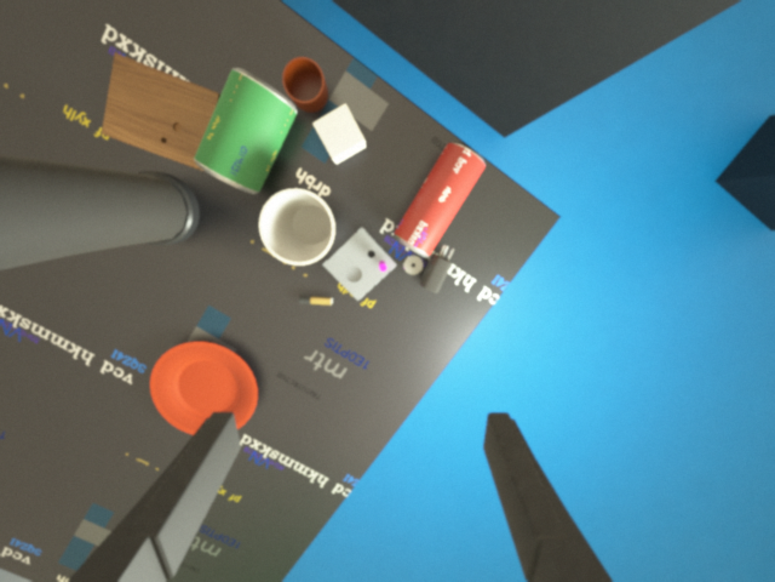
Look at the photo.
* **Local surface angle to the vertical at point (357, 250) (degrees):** 90 deg
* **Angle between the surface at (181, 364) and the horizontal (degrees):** 22 deg
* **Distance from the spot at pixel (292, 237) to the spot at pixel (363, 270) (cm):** 10.1 centimetres
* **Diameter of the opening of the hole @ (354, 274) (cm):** 2.1 centimetres
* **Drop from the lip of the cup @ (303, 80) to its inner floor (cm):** 3.4 centimetres
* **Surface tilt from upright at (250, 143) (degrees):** 58 deg
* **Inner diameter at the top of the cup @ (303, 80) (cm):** 4.2 centimetres
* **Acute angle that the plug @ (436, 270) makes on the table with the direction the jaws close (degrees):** 66 deg
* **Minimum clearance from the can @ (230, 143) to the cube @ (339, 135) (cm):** 2.3 centimetres
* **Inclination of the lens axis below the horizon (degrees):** 77 deg
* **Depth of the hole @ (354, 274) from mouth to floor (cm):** 0.4 centimetres
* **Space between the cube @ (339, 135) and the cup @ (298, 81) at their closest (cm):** 2.1 centimetres
